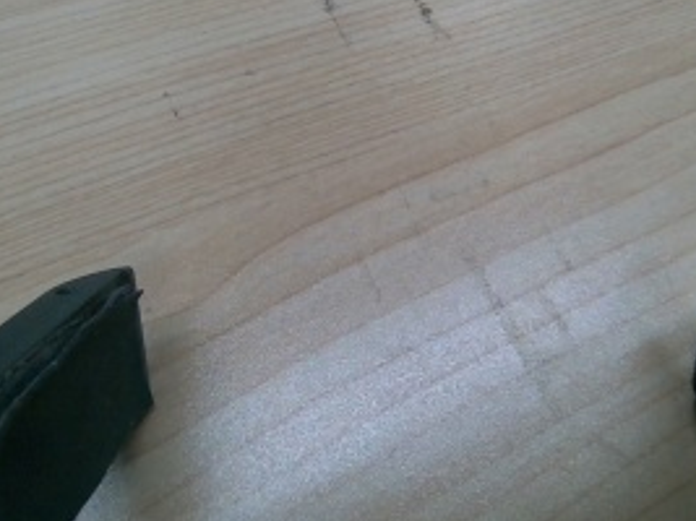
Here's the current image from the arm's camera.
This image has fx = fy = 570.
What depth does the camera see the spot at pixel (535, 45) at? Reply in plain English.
In this image, the depth of the spot at pixel (535, 45) is roughly 129 millimetres.
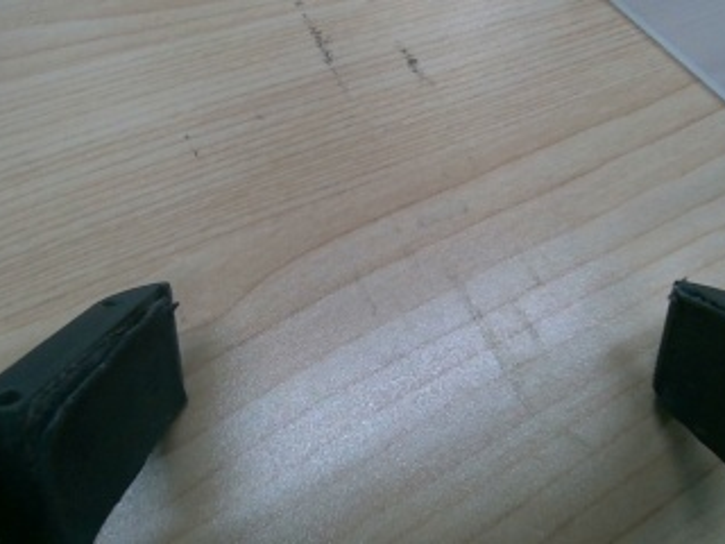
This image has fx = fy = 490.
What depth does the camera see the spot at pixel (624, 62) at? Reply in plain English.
In this image, the depth of the spot at pixel (624, 62) is roughly 135 millimetres.
